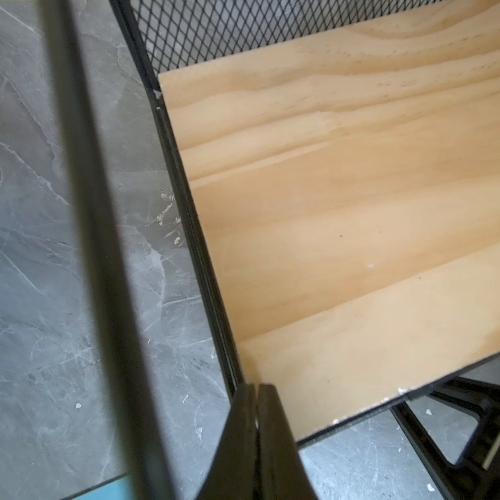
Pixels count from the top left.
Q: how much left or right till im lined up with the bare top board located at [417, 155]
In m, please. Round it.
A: right: 0.08
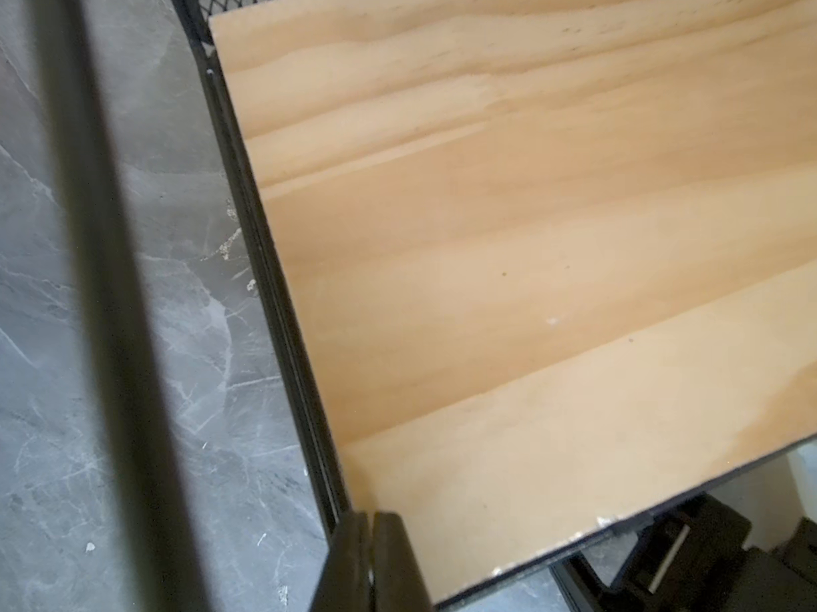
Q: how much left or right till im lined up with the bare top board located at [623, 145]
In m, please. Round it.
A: right: 0.08
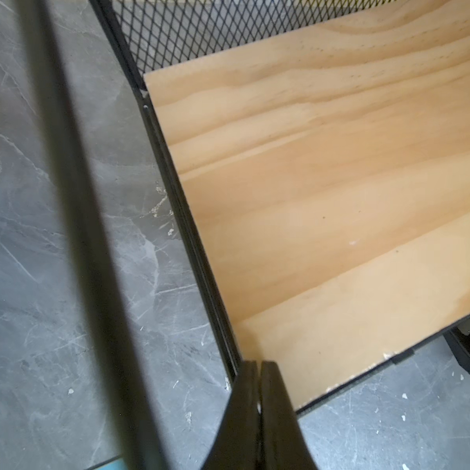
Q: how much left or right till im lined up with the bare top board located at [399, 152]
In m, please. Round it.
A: right: 0.07
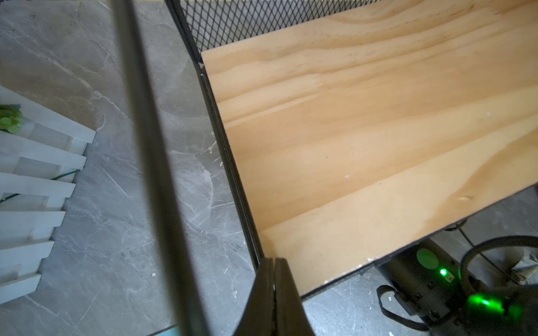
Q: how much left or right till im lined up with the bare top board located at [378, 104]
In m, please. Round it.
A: right: 0.08
